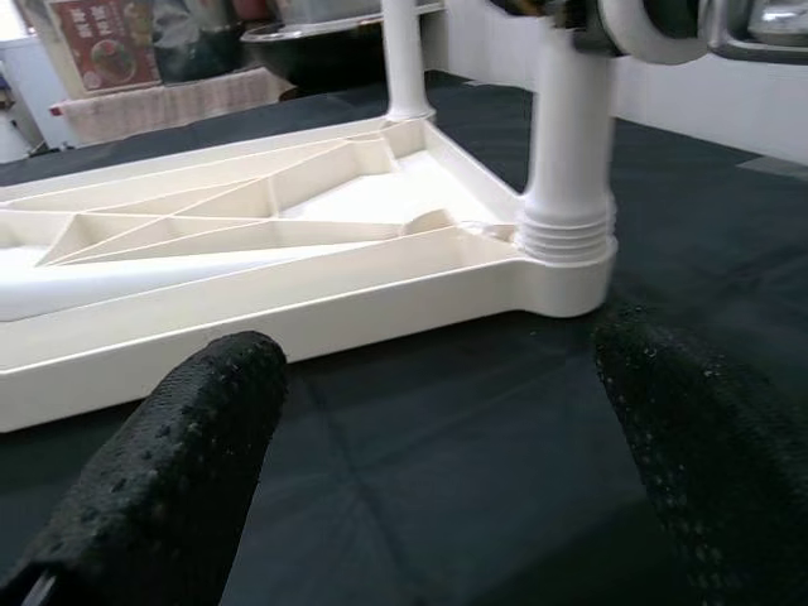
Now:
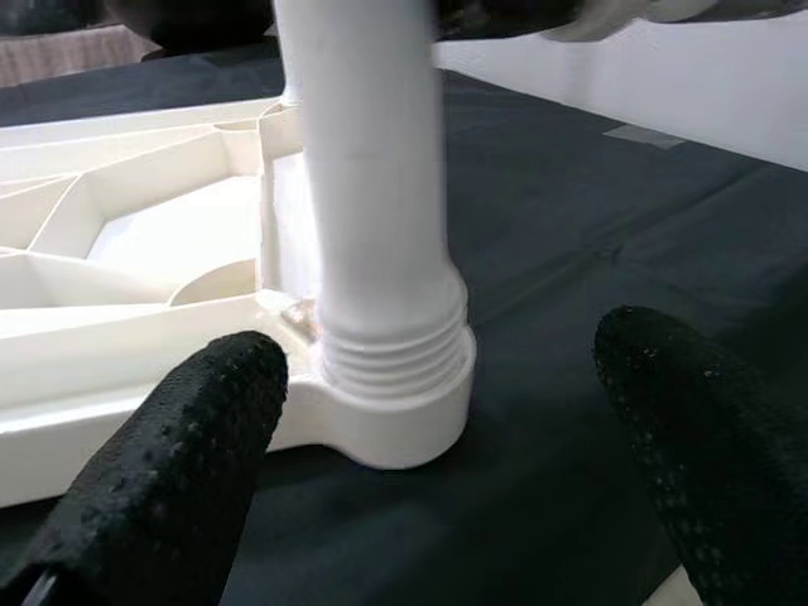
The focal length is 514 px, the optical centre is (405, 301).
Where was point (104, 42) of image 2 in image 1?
[246, 83]
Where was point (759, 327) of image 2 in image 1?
out of view
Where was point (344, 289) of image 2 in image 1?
moved
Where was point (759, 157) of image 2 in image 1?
out of view
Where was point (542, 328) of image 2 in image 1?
hidden
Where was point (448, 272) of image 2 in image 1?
moved
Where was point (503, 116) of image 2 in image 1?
[629, 151]
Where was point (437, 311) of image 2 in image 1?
moved
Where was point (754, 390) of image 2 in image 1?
on the gripper
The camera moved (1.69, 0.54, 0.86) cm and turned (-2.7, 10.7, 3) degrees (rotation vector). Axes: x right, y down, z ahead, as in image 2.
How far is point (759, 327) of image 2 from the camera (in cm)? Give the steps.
Match in image 1: out of view, so can't triangulate
Estimated depth ≈ 24.9 cm
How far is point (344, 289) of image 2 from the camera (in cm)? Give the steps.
Match in image 1: it moved, so can't triangulate
Estimated depth ≈ 15.6 cm
